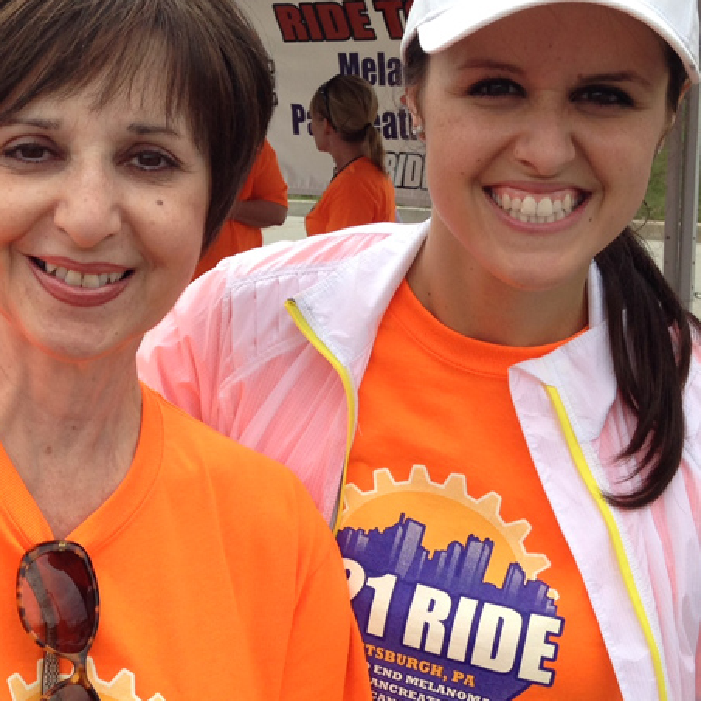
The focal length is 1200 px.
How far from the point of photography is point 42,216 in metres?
1.10

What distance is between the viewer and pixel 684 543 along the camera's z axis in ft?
4.77

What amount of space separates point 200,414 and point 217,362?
8 cm

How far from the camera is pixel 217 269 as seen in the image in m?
1.77

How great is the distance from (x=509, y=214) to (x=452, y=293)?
0.20 metres

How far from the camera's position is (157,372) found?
1.69 metres

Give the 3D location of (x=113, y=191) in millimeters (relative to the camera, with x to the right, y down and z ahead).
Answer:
(-221, -148, 1106)

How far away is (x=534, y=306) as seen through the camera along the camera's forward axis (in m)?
1.56

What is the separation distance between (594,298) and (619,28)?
39 centimetres

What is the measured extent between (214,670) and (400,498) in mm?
394

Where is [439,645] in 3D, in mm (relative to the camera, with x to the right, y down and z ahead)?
(104, 346, 1412)

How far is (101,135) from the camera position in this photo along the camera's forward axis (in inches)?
43.3

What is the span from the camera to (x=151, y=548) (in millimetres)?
1182

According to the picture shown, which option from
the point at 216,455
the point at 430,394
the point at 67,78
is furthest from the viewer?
the point at 430,394

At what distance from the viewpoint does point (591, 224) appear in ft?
4.66

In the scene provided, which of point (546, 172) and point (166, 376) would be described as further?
point (166, 376)

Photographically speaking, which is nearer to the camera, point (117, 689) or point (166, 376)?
point (117, 689)

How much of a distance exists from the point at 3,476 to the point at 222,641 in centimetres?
27

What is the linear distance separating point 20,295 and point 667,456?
0.79 meters

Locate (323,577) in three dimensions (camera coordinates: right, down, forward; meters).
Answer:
(-0.03, 0.25, 1.30)

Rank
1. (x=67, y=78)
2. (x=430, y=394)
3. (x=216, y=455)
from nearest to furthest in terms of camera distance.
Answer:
(x=67, y=78), (x=216, y=455), (x=430, y=394)

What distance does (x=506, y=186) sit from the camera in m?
1.41

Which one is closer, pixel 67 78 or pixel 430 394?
pixel 67 78
